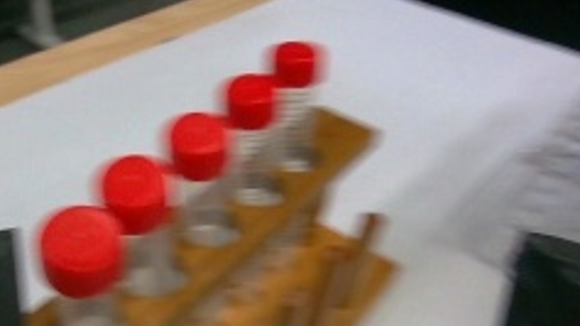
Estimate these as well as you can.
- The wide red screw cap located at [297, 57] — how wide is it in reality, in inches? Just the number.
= 0.6
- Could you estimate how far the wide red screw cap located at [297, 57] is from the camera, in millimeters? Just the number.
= 198
